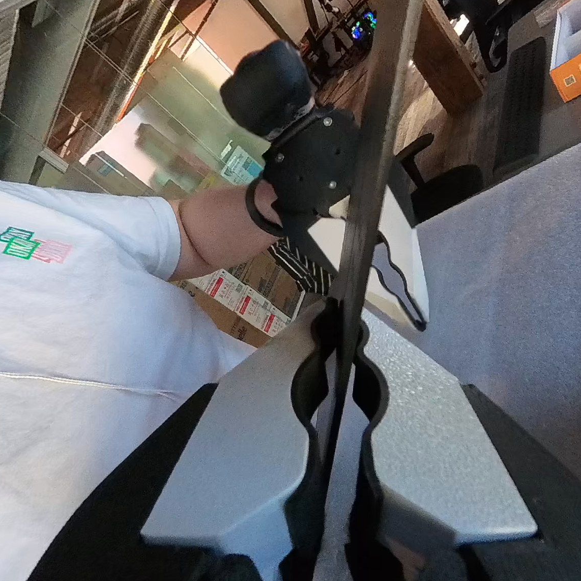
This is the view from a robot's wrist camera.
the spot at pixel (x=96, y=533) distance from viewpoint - 0.065 meters
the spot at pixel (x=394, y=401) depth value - 0.085 meters
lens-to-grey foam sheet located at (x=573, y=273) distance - 0.212 meters
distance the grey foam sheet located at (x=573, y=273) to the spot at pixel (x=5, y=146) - 5.138 meters
